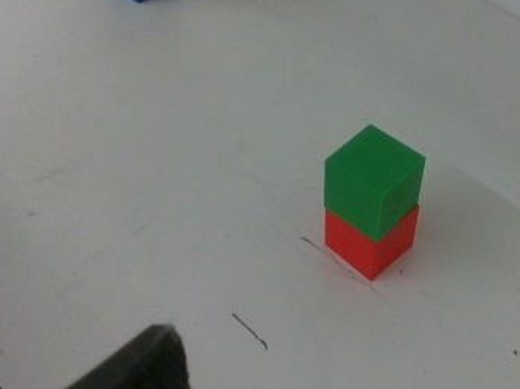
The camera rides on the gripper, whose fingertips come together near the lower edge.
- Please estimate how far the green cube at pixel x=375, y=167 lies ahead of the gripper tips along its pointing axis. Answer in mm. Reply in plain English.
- Close to 346 mm.
